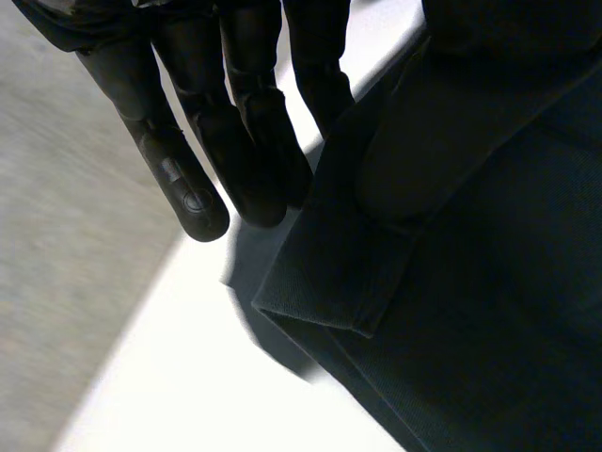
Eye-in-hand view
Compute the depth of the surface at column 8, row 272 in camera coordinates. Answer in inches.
The surface at column 8, row 272 sits about 22.7in away.
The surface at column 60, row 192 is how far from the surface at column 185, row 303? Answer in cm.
roughly 31.6cm
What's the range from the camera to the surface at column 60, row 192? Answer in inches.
24.2in or so.
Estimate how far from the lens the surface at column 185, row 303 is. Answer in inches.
19.8in.
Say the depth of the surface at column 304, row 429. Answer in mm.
Somewhere near 253mm.
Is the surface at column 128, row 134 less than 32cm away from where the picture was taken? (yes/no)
no
